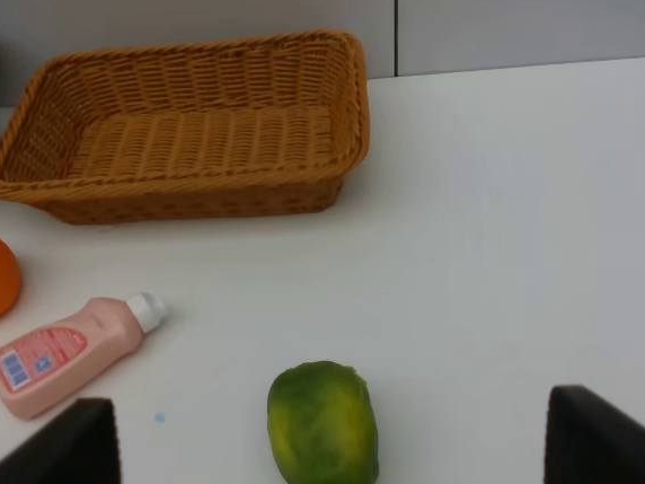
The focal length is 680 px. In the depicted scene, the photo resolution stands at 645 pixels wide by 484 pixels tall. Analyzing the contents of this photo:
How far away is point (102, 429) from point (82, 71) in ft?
1.952

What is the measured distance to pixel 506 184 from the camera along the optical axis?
56.4 centimetres

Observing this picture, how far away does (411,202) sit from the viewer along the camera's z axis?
1.835 ft

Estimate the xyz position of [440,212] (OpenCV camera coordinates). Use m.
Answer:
(0.094, -0.023, 0.547)

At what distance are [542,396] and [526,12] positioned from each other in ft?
1.269

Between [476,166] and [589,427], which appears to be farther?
[476,166]

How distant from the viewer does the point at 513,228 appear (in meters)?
0.526

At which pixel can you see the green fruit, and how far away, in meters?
(323, 433), 0.354 meters

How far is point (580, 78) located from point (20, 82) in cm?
55.9

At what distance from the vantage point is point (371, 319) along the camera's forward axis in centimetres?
47.6

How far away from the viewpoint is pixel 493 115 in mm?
633

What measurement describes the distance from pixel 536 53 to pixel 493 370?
37.4 cm

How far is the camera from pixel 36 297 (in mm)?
521

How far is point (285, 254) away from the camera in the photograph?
530mm

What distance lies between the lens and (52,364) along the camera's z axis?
1.424ft

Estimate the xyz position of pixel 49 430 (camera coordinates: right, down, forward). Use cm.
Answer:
(-4.1, 2.8, 10.1)

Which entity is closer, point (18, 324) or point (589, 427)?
point (589, 427)

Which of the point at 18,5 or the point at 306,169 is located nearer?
the point at 306,169
